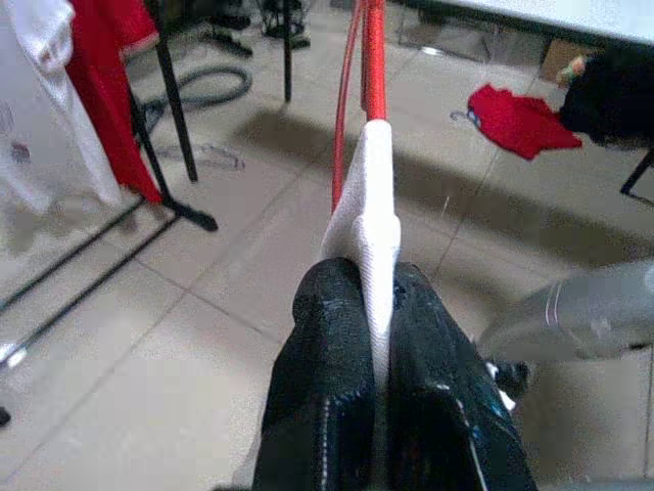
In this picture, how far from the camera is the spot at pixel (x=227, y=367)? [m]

Depth: 0.976 metres.

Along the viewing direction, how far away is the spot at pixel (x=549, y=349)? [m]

Close to 0.508 metres.

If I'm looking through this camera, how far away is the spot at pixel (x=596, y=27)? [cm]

55.6 centimetres from the camera.

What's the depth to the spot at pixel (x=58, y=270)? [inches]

43.6 inches.

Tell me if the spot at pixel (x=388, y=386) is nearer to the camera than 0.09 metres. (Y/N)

Y.

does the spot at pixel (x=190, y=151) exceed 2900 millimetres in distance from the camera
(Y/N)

N.

